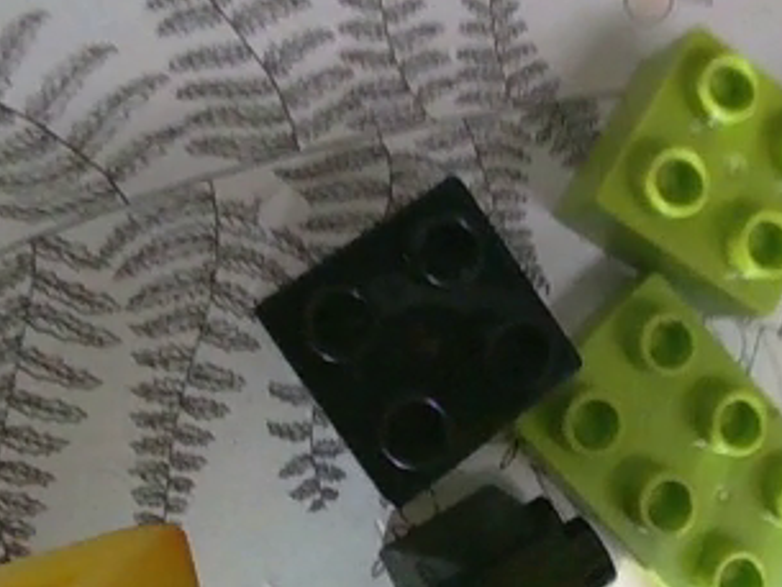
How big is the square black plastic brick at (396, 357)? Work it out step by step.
Physical span: about 3.1 cm
Endpoints: (320, 410), (521, 272)
Span in the image = sqrt((521 - 320)^2 + (410 - 272)^2) = 244 px
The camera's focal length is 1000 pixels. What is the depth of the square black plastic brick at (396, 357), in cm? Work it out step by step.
Depth = focal length * physical span / span in the image = 1000 * 3.1 / 244 = 12.7 cm
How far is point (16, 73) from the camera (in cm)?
13.5
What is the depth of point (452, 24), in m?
0.154
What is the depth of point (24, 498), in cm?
13.0
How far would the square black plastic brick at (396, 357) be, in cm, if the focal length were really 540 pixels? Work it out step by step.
Depth = focal length * physical span / span in the image = 540 * 3.1 / 244 = 6.9 cm
